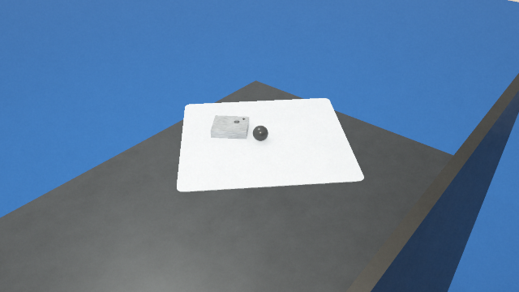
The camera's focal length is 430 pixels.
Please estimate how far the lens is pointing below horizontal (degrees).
35

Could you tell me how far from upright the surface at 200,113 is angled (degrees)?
90

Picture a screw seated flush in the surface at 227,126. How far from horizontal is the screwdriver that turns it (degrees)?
90

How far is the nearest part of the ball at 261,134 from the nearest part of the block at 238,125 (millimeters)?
17

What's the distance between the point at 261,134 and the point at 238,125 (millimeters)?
86

